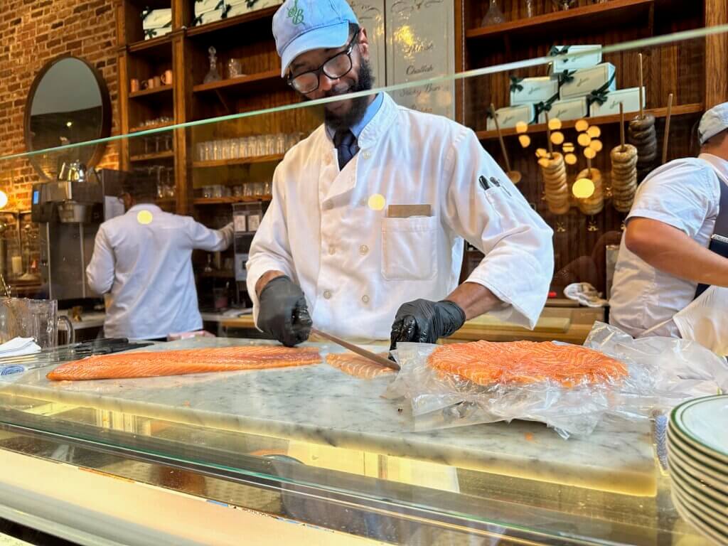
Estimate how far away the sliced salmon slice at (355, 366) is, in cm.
103.1
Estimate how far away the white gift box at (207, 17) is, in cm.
394.1
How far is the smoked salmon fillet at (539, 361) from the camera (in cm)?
78.3
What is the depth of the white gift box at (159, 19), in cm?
419.5
